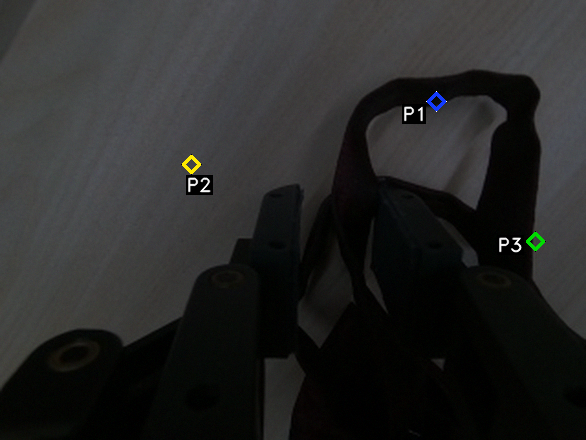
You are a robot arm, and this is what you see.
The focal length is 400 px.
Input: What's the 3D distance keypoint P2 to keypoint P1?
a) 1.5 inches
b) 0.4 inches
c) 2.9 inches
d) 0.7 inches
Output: c
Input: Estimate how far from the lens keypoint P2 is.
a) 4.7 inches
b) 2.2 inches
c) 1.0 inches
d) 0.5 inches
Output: a
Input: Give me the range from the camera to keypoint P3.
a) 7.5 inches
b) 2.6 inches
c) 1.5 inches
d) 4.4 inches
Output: d
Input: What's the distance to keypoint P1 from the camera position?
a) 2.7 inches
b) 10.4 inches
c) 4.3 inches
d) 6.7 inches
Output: c
